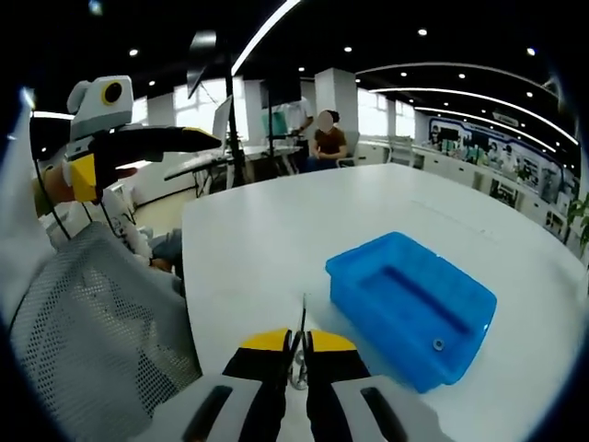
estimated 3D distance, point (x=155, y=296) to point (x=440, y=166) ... 291.1 centimeters.
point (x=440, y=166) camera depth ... 195.3 centimeters.
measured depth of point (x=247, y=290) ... 23.4 centimeters.
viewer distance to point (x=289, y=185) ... 63.5 centimeters.
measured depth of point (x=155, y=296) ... 17.5 centimeters.
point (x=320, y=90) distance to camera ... 356.7 centimeters.
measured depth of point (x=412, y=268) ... 21.4 centimeters.
